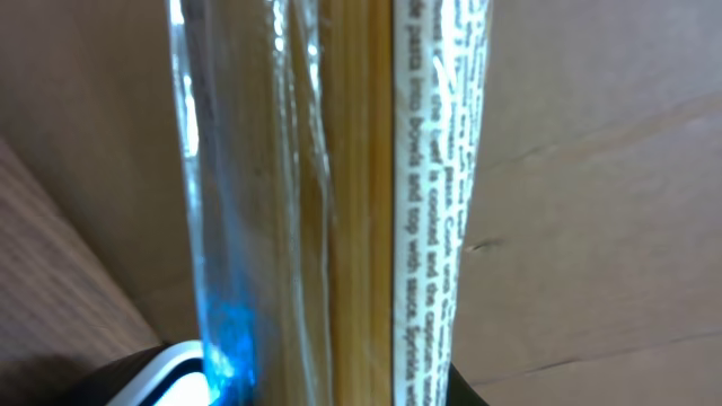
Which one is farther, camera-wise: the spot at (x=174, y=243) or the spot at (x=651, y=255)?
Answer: spot at (x=174, y=243)
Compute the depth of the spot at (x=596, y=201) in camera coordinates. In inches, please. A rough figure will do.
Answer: 7
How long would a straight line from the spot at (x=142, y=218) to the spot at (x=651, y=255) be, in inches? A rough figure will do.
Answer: 12
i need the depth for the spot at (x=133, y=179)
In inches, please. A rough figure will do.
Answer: 9
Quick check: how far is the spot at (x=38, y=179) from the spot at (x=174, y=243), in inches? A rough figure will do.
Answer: 3
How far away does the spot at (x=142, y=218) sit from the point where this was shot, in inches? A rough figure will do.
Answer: 9
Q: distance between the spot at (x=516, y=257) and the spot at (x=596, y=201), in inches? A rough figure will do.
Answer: 2
